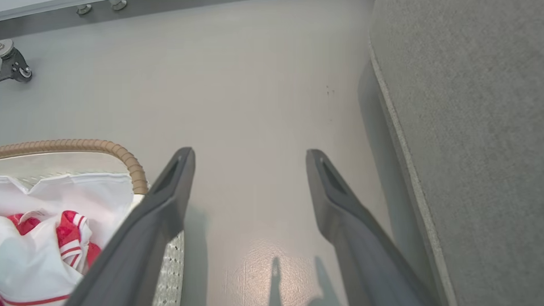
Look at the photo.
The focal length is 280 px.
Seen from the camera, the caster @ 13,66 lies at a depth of 47cm.
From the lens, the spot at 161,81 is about 48cm away.
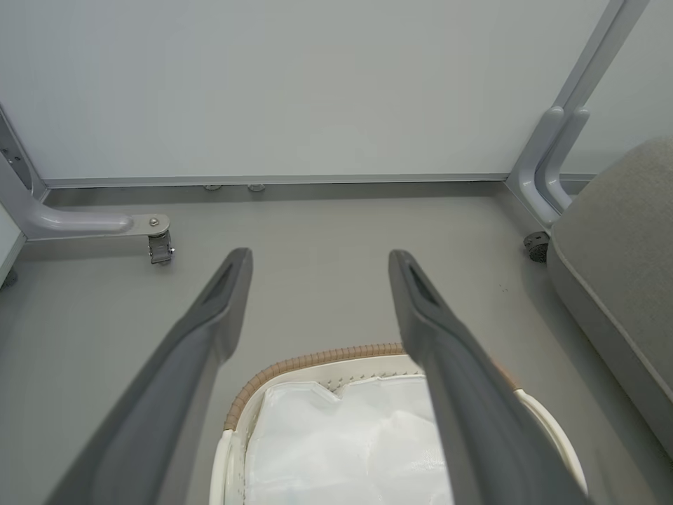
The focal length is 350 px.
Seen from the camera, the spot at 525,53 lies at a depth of 57cm.
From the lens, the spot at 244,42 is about 47cm away.
